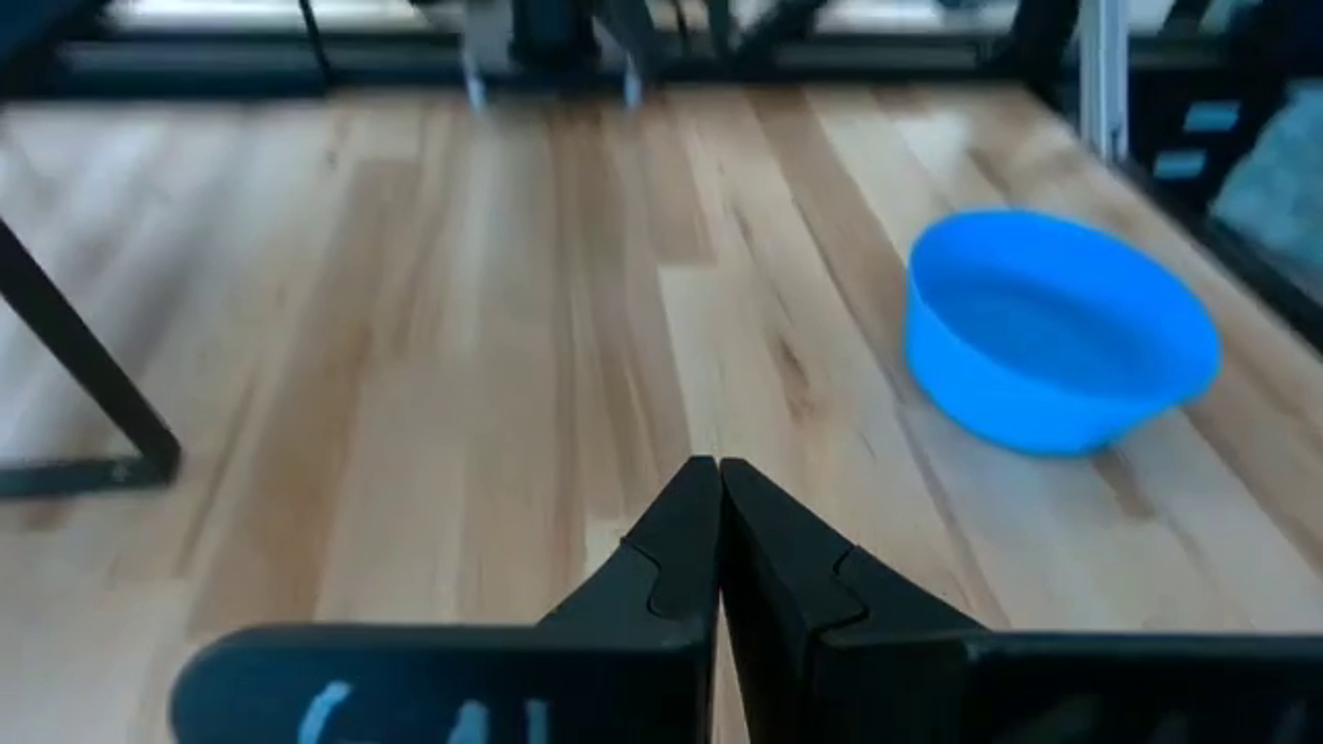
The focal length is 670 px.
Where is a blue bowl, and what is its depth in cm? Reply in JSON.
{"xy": [1055, 329], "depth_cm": 31.3}
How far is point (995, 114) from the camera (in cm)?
48.4
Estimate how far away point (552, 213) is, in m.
0.366
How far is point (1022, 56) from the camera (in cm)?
49.6
